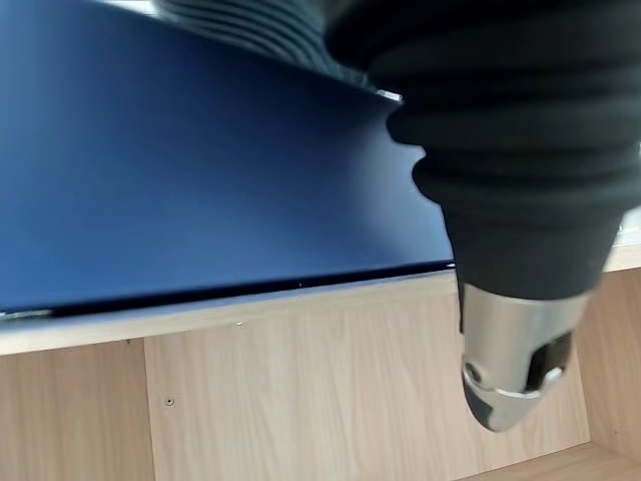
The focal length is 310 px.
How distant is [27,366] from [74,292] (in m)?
0.246

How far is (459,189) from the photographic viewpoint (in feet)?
0.209

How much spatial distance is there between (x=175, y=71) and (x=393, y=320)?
1.534ft

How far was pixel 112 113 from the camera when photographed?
0.081 metres

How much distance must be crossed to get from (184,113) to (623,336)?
66.1 centimetres

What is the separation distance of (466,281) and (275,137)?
71mm

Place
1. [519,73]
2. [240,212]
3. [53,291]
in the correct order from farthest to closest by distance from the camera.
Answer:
[240,212]
[53,291]
[519,73]

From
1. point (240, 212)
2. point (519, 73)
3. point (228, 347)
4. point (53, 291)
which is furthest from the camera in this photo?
point (228, 347)

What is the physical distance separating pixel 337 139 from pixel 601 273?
0.089m

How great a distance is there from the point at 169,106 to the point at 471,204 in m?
0.078

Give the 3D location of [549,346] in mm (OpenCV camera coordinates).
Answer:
(51, 20, 73)

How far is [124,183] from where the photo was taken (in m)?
0.089

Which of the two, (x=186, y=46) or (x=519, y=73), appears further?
(x=186, y=46)

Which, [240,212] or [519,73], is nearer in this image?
[519,73]

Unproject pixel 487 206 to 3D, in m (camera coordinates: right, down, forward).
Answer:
(0.031, -0.010, 0.063)

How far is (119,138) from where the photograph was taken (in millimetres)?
85

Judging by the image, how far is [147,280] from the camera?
0.085 m

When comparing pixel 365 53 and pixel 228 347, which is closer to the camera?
pixel 365 53

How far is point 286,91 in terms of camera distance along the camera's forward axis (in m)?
0.103

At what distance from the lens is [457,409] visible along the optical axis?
52.0cm

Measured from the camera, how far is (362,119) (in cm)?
12.3

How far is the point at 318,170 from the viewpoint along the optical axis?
11.5cm

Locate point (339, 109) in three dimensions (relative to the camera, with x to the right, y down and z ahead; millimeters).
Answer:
(4, -55, 116)
